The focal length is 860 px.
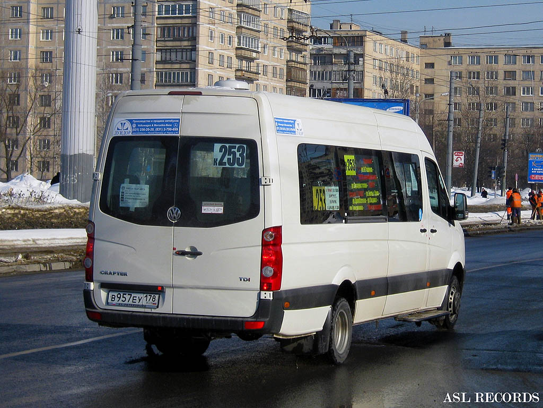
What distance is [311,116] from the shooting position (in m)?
7.66

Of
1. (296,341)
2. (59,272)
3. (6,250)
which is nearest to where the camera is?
(296,341)

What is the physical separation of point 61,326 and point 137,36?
16424 millimetres

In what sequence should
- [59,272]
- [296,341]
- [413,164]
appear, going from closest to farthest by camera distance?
[296,341], [413,164], [59,272]

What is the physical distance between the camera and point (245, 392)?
670 cm

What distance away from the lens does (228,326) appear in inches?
270

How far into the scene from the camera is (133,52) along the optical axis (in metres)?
24.4

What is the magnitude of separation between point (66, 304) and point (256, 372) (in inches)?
184

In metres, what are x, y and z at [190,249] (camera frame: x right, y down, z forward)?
(-0.66, 0.37, 7.02)

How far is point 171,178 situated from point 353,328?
4017 millimetres

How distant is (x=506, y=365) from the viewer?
805 cm

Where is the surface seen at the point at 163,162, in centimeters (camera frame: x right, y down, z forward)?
(-91, -34, 719)

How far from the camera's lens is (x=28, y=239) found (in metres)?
22.7

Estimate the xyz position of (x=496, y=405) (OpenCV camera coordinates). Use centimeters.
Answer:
(172, 154, 658)

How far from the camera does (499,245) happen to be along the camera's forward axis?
27.1 meters

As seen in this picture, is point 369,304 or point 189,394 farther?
point 369,304

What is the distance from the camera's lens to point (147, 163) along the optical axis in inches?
286

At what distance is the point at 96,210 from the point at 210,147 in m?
1.14

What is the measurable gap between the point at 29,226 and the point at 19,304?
53.6 feet

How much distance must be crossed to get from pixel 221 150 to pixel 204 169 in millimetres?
213

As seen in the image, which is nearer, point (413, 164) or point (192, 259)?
point (192, 259)

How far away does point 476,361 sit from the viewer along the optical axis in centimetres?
825
